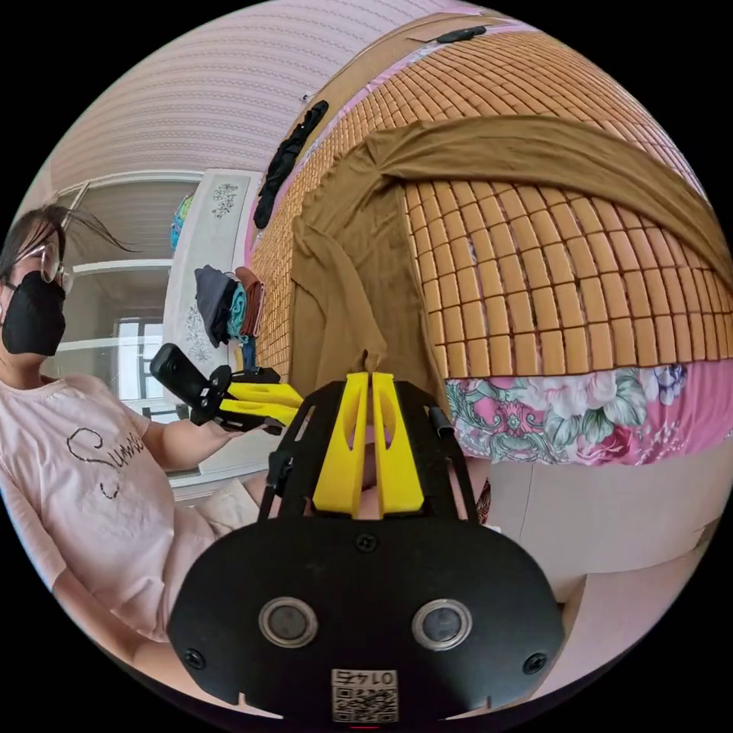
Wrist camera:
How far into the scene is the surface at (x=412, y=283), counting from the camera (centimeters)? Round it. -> 26 centimeters
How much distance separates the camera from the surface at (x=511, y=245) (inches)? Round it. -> 7 inches
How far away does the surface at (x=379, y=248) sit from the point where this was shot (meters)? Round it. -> 0.31 meters
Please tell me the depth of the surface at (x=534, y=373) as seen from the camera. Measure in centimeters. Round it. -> 16 centimeters
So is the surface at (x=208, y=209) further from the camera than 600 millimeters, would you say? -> Yes
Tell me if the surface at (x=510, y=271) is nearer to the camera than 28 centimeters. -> Yes
